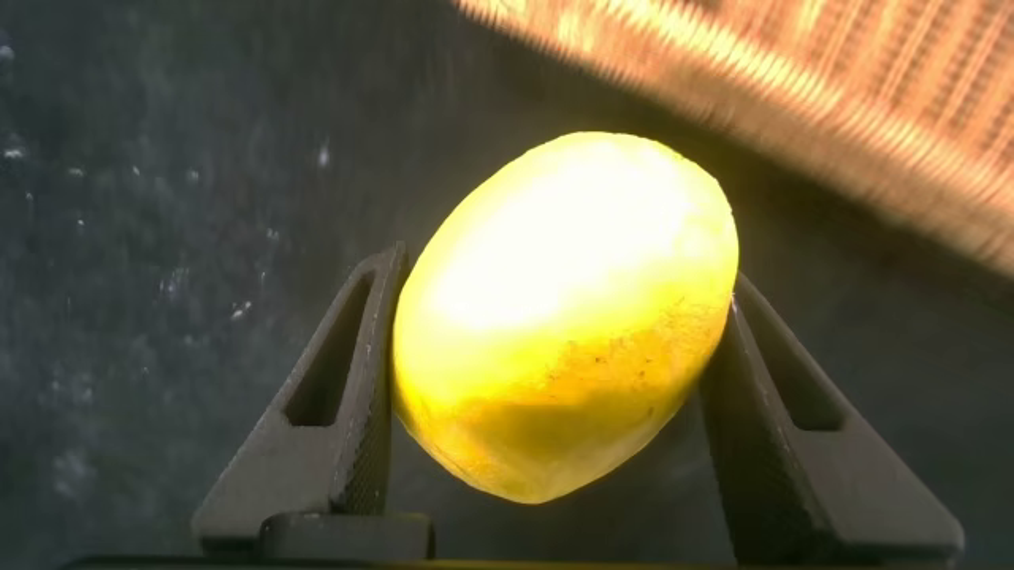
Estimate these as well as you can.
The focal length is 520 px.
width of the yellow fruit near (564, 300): 6 centimetres
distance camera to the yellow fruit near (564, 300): 9 centimetres
